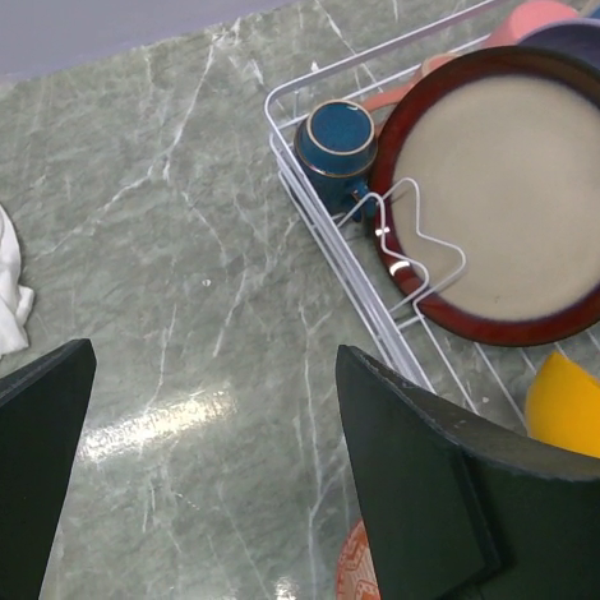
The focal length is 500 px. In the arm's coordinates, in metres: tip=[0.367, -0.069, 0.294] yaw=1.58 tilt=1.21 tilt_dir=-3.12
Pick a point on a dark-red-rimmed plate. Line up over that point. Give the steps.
Dark-red-rimmed plate: at (517, 139)
Spot straight below the gripper: (232, 428)
Error right in the picture ~ 0.189 m
Error up in the picture ~ 0.176 m
Picture right, in the arm's axes = (cos(yaw), sin(yaw)) = (cos(1.58), sin(1.58)) = (-0.009, 1.000)
Picture up, in the arm's axes = (-sin(yaw), cos(yaw)) = (-1.000, -0.009)
Move = error right * picture right + error up * picture up = 0.189 * (-0.009, 1.000) + 0.176 * (-1.000, -0.009) = (-0.178, 0.187) m
Goal = tip + move = (0.367, -0.069) + (-0.178, 0.187) = (0.189, 0.118) m
Length of the move = sqrt((-0.178)**2 + 0.187**2) = 0.258 m
Lined up before the move (within 0.02 m)? 0.258 >= 0.02, so no
